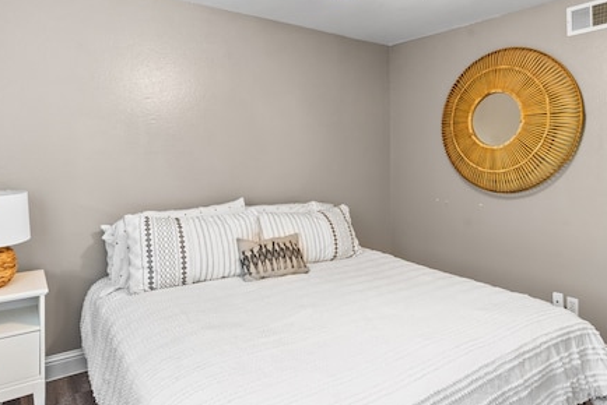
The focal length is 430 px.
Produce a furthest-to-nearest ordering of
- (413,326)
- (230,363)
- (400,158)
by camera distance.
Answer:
(400,158)
(413,326)
(230,363)

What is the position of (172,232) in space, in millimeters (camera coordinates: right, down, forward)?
(-727, 163, 2447)

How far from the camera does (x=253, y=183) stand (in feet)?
10.7

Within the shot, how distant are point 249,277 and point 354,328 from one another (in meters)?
0.88

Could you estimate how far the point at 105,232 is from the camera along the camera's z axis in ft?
8.64

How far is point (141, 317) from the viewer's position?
1.99 meters

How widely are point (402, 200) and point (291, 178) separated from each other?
44.6 inches

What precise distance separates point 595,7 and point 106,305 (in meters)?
3.29

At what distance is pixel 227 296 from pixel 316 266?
722 millimetres

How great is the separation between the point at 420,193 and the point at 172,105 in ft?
7.14

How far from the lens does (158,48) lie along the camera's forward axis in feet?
9.10

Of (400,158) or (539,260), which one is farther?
(400,158)

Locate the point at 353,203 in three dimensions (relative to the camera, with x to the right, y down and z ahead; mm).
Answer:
(444, 0, 3813)

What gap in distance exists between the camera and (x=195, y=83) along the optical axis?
2.93 m

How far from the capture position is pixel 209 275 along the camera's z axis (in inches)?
97.7

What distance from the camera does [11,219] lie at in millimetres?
2053

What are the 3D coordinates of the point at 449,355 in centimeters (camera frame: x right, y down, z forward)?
(53, 55, 157)

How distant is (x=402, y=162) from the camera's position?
12.8 feet

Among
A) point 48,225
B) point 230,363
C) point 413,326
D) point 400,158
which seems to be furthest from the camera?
point 400,158

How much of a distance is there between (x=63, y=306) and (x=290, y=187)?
1.70m

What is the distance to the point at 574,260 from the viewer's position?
279 centimetres

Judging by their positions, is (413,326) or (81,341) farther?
(81,341)

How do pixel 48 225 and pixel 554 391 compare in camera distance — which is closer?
pixel 554 391
